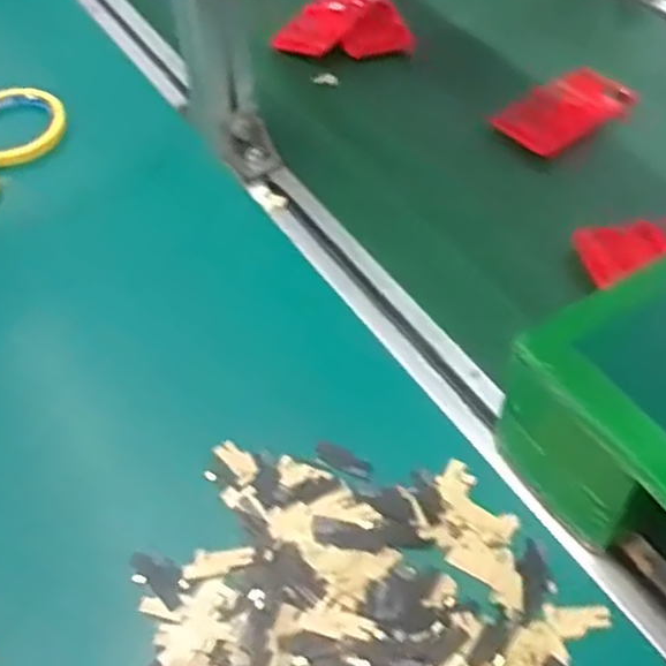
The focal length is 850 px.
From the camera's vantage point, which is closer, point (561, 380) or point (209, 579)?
point (561, 380)

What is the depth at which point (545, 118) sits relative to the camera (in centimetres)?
67.7

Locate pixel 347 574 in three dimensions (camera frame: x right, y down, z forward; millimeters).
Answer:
(8, 134, 463)

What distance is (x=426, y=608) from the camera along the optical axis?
450mm

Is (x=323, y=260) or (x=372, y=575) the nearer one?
(x=372, y=575)

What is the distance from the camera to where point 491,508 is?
49.1 centimetres

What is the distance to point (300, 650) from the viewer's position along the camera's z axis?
0.437 m

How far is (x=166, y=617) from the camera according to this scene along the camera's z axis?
0.457 m

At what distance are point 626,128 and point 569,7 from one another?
0.803 feet

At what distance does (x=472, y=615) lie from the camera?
0.449 meters

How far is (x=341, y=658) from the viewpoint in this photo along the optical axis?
433 mm

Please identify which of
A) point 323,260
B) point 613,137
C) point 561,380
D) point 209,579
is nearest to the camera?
point 561,380

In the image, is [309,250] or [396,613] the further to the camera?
[309,250]

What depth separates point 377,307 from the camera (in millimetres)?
593

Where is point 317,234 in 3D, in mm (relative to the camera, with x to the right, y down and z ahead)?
(-12, -73, 635)

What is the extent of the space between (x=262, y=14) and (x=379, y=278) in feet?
1.154

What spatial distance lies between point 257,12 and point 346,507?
1.789 feet

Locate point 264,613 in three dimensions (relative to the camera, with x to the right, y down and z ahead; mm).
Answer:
(-37, 152, 449)

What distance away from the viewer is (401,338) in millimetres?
578

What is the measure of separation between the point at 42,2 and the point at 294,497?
732mm

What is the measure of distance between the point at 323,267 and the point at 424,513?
0.206 metres

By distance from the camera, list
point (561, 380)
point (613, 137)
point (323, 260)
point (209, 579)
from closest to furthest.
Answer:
point (561, 380)
point (209, 579)
point (323, 260)
point (613, 137)

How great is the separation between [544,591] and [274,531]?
15.4 centimetres
